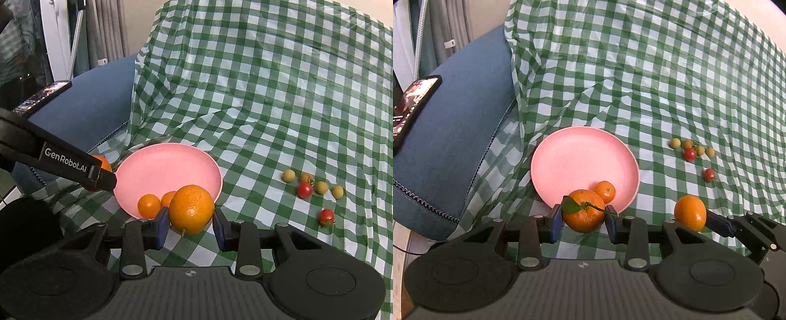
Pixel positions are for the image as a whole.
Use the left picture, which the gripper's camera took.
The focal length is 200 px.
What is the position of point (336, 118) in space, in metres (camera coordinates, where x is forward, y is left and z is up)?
(0.463, -0.405, 0.121)

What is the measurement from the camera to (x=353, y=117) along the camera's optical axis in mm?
442

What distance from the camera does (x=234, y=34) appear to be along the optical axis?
0.54 meters

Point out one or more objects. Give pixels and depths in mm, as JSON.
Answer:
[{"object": "smooth orange", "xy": [191, 208], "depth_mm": 125}, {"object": "small oranges", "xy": [149, 205], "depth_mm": 297}, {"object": "cherry tomatoes", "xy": [304, 190], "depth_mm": 340}]

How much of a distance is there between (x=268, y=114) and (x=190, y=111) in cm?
22.9

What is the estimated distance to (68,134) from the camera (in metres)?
0.33

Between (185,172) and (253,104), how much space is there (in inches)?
12.73

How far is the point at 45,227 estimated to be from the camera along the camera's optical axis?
26.3 centimetres

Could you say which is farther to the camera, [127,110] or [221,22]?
[221,22]

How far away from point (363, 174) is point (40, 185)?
2.326 ft

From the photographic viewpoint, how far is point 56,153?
0.335 ft

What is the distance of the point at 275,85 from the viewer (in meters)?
0.54

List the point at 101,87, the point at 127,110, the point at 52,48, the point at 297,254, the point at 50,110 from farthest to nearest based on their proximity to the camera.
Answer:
the point at 52,48, the point at 127,110, the point at 101,87, the point at 50,110, the point at 297,254

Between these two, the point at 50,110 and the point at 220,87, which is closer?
the point at 50,110

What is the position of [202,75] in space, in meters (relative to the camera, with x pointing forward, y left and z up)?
(0.592, -0.019, 0.267)

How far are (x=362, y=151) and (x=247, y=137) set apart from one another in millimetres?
343

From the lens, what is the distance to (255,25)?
1.647ft

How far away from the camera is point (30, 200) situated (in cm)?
26.6
